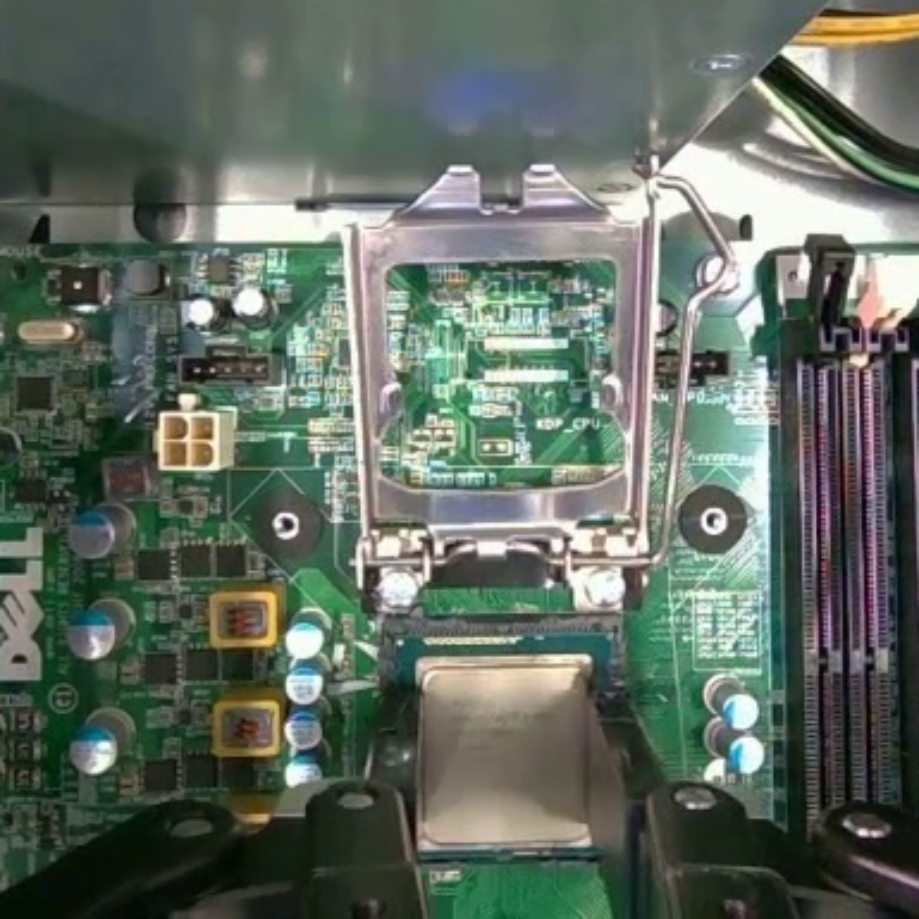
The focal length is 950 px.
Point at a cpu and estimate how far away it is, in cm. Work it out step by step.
Position in the image: (507, 748)
Opposite edges: (513, 657), (513, 850)
Span in the image = 850 - 657 = 193 px
Physical span ~ 3.2 cm
Depth = focal length * physical span / span in the image = 950 * 3.2 / 193 = 15.8 cm
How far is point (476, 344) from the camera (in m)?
0.168
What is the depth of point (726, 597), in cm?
16.8
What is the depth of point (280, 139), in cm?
13.2
